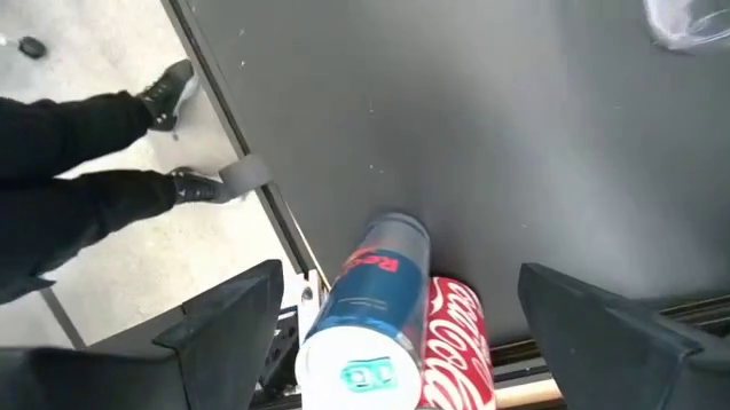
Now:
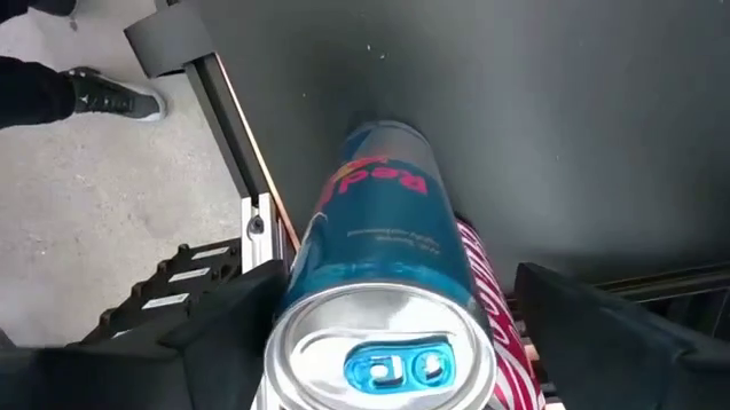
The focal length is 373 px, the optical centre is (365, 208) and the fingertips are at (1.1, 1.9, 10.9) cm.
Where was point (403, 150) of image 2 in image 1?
[392, 239]
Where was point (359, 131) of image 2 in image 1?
[373, 222]
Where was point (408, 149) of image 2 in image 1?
[397, 238]
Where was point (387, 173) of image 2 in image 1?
[373, 260]
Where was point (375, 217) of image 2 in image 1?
[357, 289]
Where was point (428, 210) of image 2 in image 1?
[393, 283]
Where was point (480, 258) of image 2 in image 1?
[466, 310]
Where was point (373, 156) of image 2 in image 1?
[369, 246]
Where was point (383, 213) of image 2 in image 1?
[362, 287]
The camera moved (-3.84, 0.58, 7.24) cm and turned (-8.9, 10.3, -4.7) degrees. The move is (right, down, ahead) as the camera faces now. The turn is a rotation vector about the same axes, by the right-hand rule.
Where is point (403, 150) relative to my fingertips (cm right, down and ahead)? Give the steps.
Match in image 1: (392, 239)
Lens distortion: small
Corrected for the turn = (392, 239) rotated by (8.9, -10.3, 4.7) degrees = (324, 180)
Disparity in x = 324 − 403 = -79 px
Pixels from centre = 324 − 365 = -41 px
Depth = (focal length × move right − pixels from centre × move ahead) ÷ disparity = (373 × (-3.84) − (-41) × 7.24) ÷ (-79) = (-1432.32 − (-296.84)) ÷ (-79) = -1135.48 ÷ (-79) = 14.4 cm
Right of the camera = (x − centre x) × depth ÷ focal length = (403 − 365) × 14.4 ÷ 373 = 1.5 cm
Down from the camera = (y − centre y) × depth ÷ focal length = (150 − 208) × 14.4 ÷ 373 = -2.2 cm
From the fingertips = (right, down, depth) − fingertips = (1.5, -2.2, 14.4) − (1.1, 1.9, 10.9) = (0.4, -4.1, 3.5) cm
Would the fingertips close on that exact spot? no
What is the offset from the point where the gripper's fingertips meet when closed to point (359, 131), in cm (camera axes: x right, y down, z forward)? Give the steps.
Match in image 1: (373, 222)
Lens distortion: small
Corrected for the turn = (373, 222) rotated by (8.9, -10.3, 4.7) degrees = (306, 161)
Disparity in x = 306 − 359 = -53 px
Pixels from centre = 306 − 365 = -59 px
Depth = (focal length × move right − pixels from centre × move ahead) ÷ disparity = (373 × (-3.84) − (-59) × 7.24) ÷ (-53) = (-1432.32 − (-427.16)) ÷ (-53) = -1005.16 ÷ (-53) = 19.0 cm
Right of the camera = (x − centre x) × depth ÷ focal length = (359 − 365) × 19.0 ÷ 373 = -0.3 cm
Down from the camera = (y − centre y) × depth ÷ focal length = (131 − 208) × 19.0 ÷ 373 = -3.9 cm
From the fingertips = (right, down, depth) − fingertips = (-0.3, -3.9, 19.0) − (1.1, 1.9, 10.9) = (-1.4, -5.8, 8.1) cm
Would the fingertips close on that exact spot? no
